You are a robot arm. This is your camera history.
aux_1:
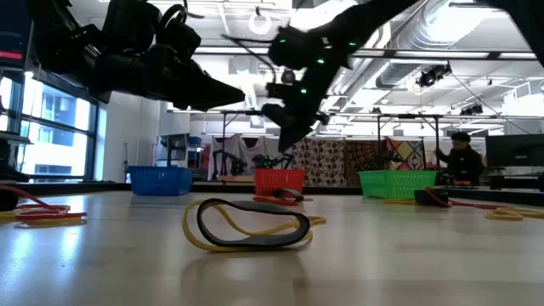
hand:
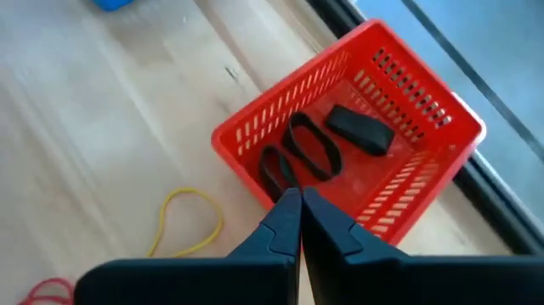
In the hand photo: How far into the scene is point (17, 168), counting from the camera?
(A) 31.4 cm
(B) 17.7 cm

B

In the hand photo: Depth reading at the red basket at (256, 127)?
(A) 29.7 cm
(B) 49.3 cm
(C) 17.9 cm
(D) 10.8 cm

C

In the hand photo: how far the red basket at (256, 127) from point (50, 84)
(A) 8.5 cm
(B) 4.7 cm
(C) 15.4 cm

C

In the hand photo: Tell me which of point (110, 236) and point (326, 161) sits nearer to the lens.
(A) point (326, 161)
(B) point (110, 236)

B

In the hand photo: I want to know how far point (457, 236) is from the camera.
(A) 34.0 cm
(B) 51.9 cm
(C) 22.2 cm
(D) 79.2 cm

C

